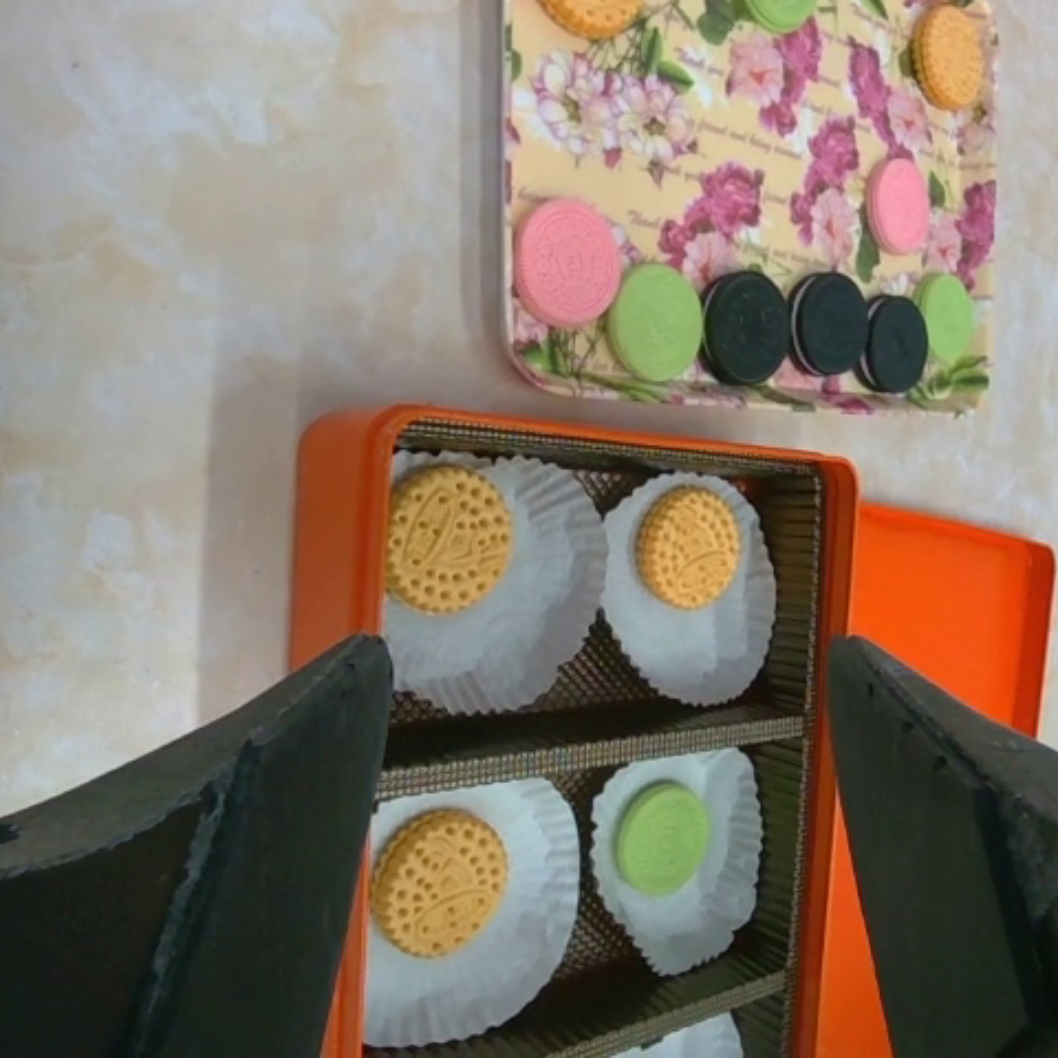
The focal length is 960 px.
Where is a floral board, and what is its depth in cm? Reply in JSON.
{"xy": [715, 126], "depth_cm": 38.7}
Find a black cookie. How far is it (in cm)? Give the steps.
Pixel: (748, 309)
Endpoints: (745, 272), (745, 384)
Apparent span = 384 - 272 = 112 px
Physical span ~ 4.5 cm
Depth = focal length * physical span / apparent span = 960 * 4.5 / 112 = 38.6 cm
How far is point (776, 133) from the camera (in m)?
0.408
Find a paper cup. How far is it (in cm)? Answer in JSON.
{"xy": [448, 997], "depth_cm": 32.3}
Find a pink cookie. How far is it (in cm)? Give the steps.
Pixel: (565, 232)
Endpoints: (567, 199), (567, 327)
Apparent span = 327 - 199 = 128 px
Physical span ~ 4.5 cm
Depth = focal length * physical span / apparent span = 960 * 4.5 / 128 = 33.8 cm
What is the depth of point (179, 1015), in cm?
7.7
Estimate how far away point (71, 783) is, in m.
0.263
